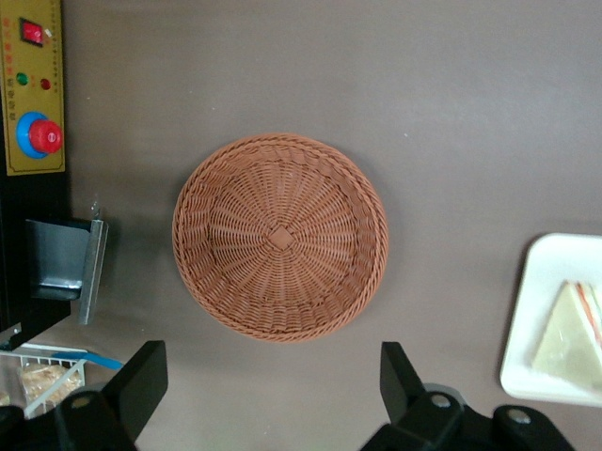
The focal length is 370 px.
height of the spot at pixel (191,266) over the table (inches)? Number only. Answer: 1.8
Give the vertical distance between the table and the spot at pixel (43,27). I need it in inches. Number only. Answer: 1.8
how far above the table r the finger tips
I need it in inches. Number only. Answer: 14.8
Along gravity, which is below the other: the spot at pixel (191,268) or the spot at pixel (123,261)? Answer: spot at pixel (123,261)
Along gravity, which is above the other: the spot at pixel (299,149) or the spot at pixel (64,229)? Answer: spot at pixel (64,229)
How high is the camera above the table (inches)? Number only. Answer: 20.5
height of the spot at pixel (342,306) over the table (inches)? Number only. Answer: 1.7
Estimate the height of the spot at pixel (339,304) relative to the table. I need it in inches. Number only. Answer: 1.5
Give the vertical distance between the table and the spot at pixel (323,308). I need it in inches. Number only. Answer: 1.2
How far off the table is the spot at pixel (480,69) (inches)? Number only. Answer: 0.0
